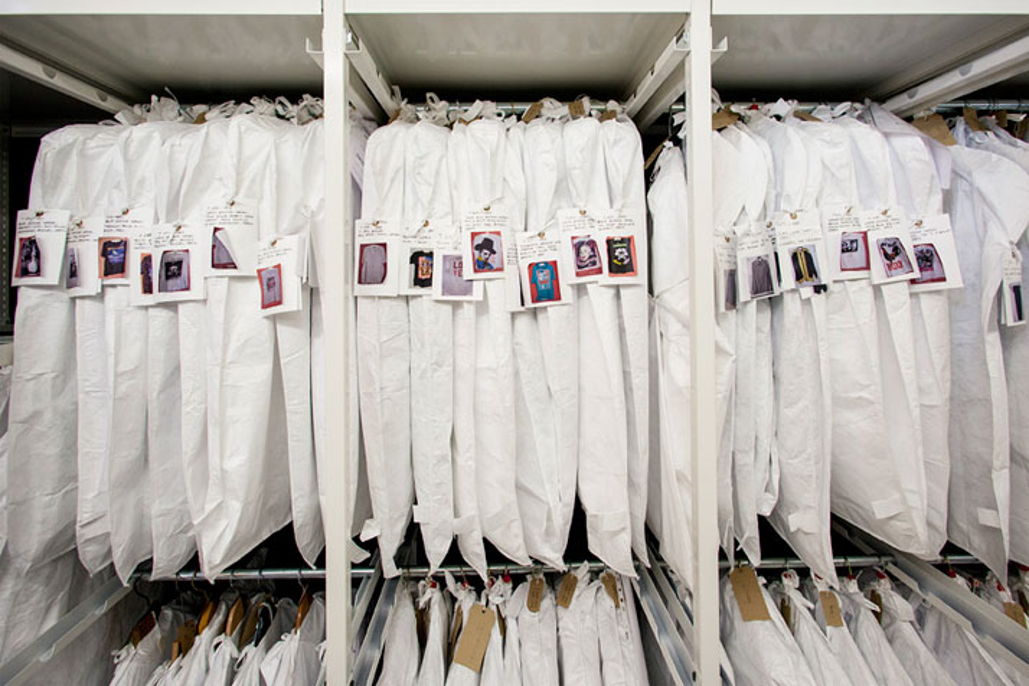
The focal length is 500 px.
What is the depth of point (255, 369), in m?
0.86
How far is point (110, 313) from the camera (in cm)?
89.0
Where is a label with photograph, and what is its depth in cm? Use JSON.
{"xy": [1012, 290], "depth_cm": 91.1}
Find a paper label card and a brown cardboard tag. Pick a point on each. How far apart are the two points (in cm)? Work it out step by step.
Paper label card: pixel (82, 257), depth ~ 88.7 cm
Brown cardboard tag: pixel (474, 637), depth ~ 98.0 cm
Offset in the image plane ~ 99.7 cm
Depth offset = 98.0 - 88.7 = 9.3 cm
Distance = sqrt(offset in the image plane**2 + depth offset**2) = sqrt(99.7**2 + 9.3**2) = 100.1 cm
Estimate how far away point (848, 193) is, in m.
0.91
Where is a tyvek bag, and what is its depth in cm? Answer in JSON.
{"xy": [802, 372], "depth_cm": 90.6}
